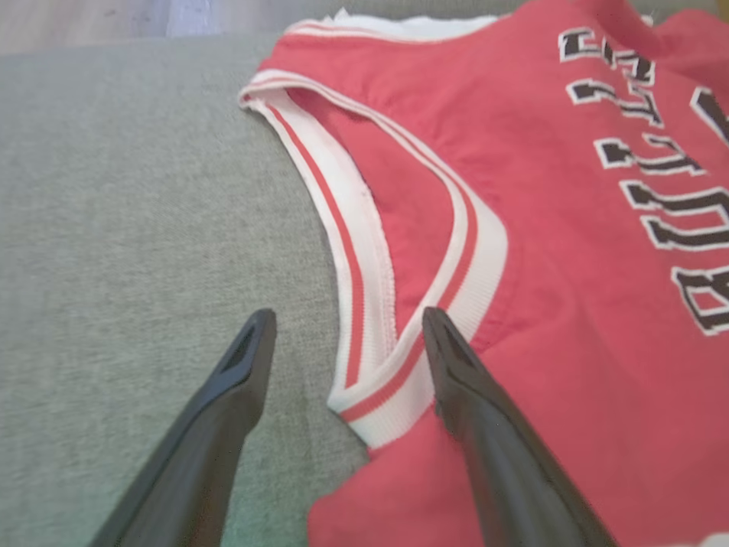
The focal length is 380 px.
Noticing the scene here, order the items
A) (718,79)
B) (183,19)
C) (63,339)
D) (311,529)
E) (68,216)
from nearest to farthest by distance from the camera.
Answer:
(311,529) → (63,339) → (68,216) → (718,79) → (183,19)

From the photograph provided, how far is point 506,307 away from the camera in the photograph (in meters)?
0.12

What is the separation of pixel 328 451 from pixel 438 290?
5.7 cm

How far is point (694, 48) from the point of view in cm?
22.8

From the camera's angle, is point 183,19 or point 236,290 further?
point 183,19

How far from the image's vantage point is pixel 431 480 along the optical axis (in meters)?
0.09

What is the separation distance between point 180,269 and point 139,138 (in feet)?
0.26

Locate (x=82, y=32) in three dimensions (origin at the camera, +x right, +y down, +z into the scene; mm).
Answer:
(-694, -598, 885)

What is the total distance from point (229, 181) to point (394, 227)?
0.228 feet

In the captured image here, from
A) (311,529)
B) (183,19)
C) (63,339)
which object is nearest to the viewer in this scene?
(311,529)

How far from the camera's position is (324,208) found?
14.3cm

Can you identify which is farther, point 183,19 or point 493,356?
point 183,19

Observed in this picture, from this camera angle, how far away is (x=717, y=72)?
0.21m

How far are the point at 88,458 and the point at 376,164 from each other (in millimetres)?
135

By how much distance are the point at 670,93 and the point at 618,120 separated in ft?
0.19

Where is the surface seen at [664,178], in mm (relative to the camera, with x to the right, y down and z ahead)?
(123, -39, 156)

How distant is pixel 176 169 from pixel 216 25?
1034 mm

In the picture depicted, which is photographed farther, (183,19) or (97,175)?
(183,19)

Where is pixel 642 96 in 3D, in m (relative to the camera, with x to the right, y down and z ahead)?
(0.131, -0.083, 0.180)

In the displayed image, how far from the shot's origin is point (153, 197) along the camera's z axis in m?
0.14

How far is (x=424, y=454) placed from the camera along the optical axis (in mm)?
92

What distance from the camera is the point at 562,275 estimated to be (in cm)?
12.3

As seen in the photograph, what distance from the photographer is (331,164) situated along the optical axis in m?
0.15
